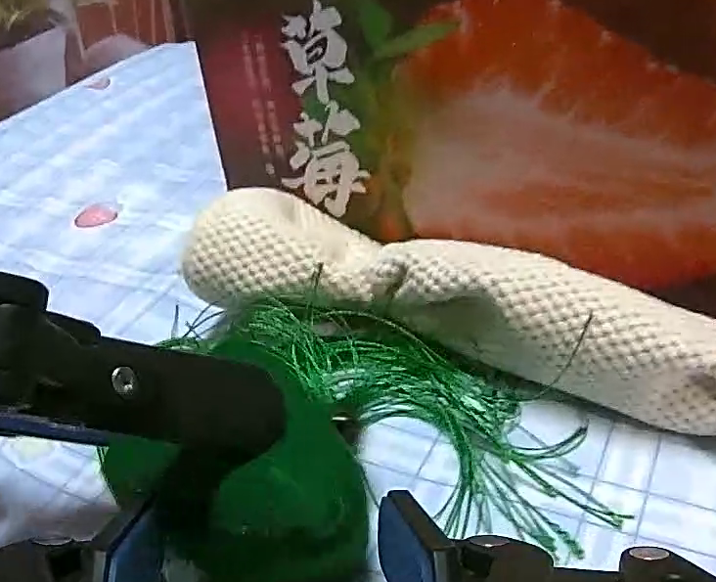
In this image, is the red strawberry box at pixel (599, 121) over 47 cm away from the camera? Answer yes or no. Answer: no
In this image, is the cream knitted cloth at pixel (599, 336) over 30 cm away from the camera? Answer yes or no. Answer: no
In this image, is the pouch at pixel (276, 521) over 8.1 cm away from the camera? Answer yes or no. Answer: yes
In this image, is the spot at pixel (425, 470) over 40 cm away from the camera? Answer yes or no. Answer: no
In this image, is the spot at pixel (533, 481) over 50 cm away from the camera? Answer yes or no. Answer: no
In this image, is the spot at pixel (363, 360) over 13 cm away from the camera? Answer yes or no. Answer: yes
